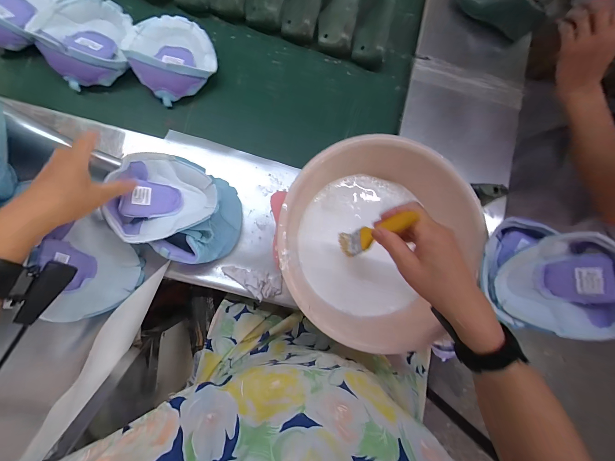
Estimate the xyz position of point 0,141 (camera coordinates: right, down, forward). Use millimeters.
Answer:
(-414, -120, 371)

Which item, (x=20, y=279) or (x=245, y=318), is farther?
(x=245, y=318)

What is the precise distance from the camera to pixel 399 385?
1.578 feet

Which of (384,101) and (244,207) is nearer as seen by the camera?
(244,207)

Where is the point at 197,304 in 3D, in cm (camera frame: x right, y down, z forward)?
(-21.5, 14.3, 53.5)

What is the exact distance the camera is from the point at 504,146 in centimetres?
57.9

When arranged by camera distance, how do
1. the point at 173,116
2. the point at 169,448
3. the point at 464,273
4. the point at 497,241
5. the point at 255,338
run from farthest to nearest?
the point at 173,116
the point at 255,338
the point at 497,241
the point at 464,273
the point at 169,448

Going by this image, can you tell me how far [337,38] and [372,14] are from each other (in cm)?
9.5

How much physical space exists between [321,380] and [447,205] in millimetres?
338

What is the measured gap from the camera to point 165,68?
19.42 inches

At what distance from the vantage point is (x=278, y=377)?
0.281 metres

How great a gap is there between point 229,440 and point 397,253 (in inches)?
9.26

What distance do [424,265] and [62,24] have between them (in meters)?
0.733

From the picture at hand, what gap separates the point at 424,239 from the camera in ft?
0.972

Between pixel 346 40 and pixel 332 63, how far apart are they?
0.164 ft

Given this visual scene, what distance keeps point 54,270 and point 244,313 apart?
28.5cm

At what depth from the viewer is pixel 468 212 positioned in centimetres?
42.2

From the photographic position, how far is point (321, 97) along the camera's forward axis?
0.586 meters

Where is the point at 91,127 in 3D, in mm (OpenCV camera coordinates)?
(-392, -186, 499)

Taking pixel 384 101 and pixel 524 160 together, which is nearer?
pixel 384 101

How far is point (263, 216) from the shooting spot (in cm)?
50.7

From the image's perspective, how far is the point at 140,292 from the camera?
42.8 cm

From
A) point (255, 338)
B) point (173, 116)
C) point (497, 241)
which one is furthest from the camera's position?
point (173, 116)
